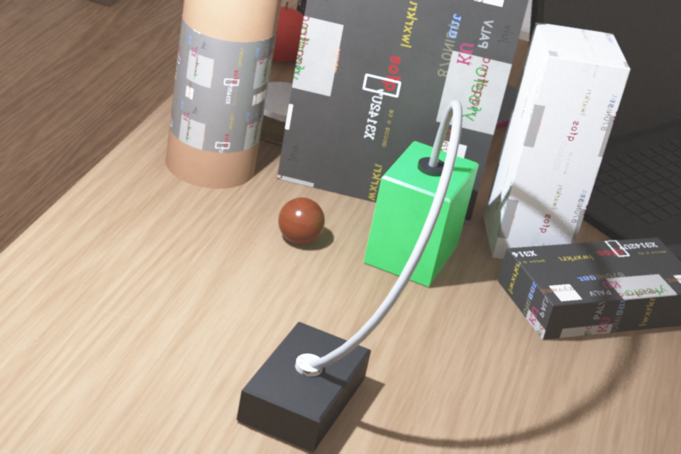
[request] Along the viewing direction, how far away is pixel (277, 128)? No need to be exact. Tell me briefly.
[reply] 135 cm, roughly.
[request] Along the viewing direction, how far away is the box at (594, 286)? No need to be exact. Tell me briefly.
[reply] 117 cm, roughly.
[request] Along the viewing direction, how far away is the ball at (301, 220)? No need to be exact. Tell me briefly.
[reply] 119 cm, roughly.
